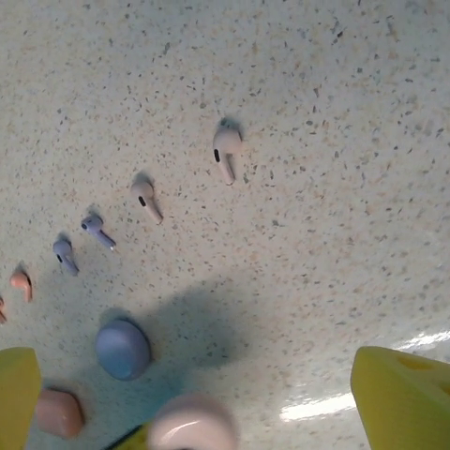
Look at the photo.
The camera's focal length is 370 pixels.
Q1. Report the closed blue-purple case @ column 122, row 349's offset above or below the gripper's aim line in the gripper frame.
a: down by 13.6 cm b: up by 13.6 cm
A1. a

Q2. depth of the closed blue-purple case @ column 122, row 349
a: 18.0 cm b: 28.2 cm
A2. b

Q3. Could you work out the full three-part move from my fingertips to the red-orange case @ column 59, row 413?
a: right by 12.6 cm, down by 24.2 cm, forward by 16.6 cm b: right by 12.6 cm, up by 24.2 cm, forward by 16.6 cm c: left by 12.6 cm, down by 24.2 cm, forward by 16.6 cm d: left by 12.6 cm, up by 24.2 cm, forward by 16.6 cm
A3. c

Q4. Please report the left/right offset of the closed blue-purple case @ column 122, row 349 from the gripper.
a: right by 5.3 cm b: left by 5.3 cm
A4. b

